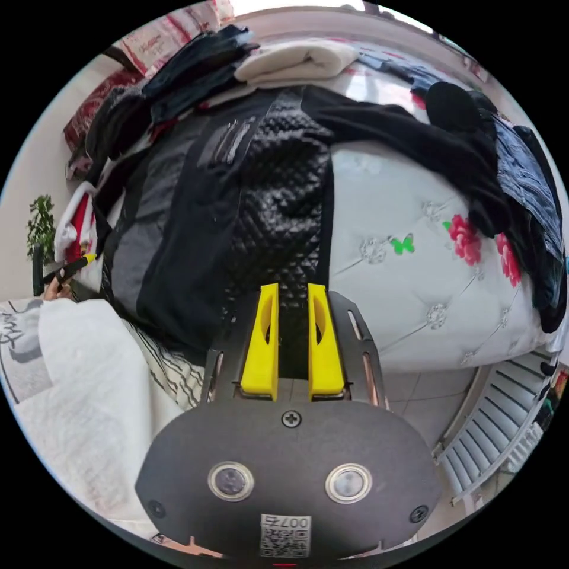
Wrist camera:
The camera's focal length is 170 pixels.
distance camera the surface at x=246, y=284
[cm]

17.8 cm

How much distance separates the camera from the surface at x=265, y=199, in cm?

17.6 cm

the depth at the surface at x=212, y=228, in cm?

19.3 cm

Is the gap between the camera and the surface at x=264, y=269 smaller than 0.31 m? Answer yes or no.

Yes

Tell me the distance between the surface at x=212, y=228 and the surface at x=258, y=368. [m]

0.189 m

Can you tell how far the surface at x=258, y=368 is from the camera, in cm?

6.5 cm

